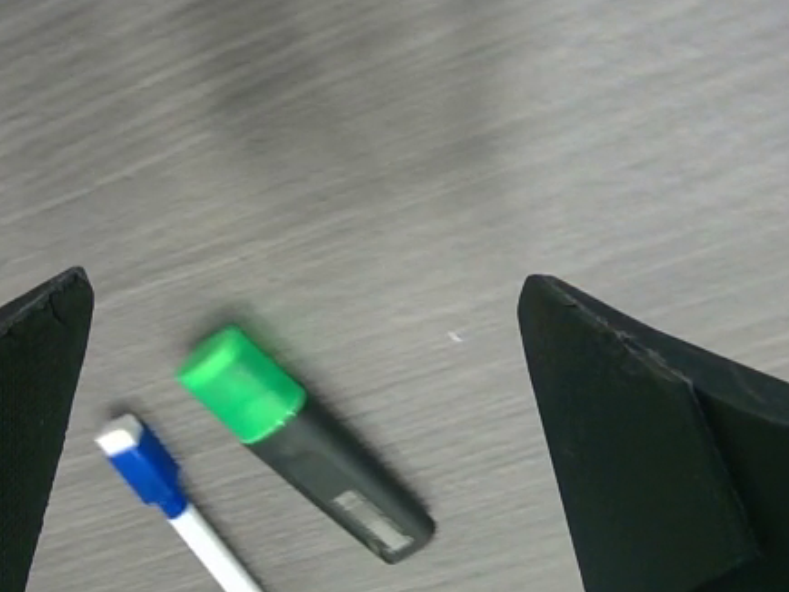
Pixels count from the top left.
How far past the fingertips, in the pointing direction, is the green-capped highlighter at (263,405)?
0.9 cm

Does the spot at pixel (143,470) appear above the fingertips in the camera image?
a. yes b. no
b. no

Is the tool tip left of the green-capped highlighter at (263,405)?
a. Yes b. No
b. No

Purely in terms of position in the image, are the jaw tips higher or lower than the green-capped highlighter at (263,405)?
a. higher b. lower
a. higher

